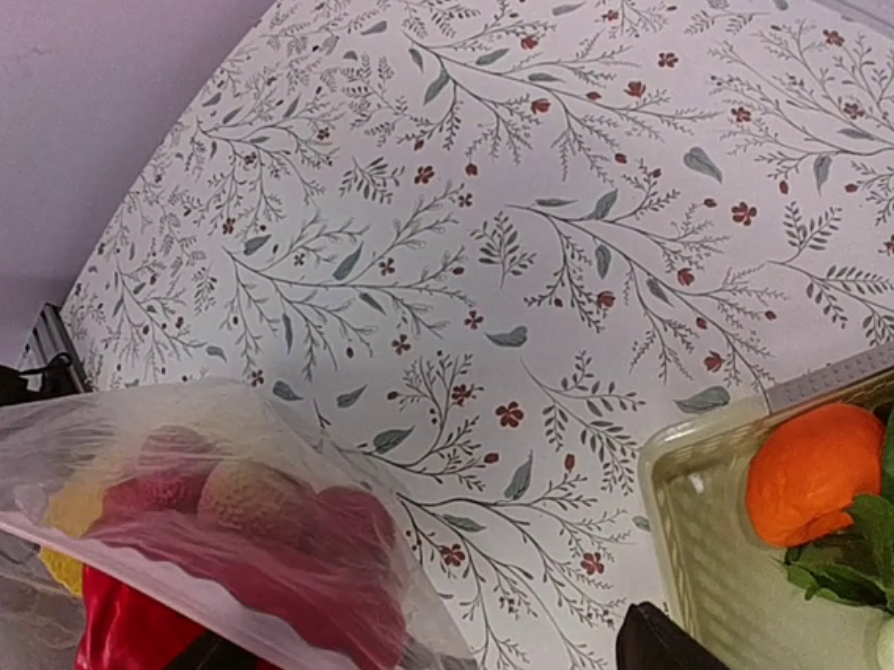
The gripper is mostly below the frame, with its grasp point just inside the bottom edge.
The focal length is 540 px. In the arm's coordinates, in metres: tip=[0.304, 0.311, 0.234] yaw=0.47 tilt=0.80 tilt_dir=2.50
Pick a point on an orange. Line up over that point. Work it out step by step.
Orange: at (820, 460)
Going straight down, the gripper lands at: (593, 540)
Offset right in the picture ~ 0.118 m
Offset up in the picture ~ 0.031 m
Picture right, in the arm's axes = (cos(yaw), sin(yaw)) = (cos(0.47), sin(0.47)) = (0.892, 0.453)
Picture up, in the arm's axes = (-sin(yaw), cos(yaw)) = (-0.453, 0.892)
Move = offset right * picture right + offset up * picture up = 0.118 * (0.892, 0.453) + 0.031 * (-0.453, 0.892) = (0.091, 0.081) m
Target = tip + move = (0.304, 0.311) + (0.091, 0.081) = (0.395, 0.392) m
Distance to move = sqrt(0.091**2 + 0.081**2) = 0.122 m
Lined up before moving (within 0.02 m)? 0.122 >= 0.02, so no
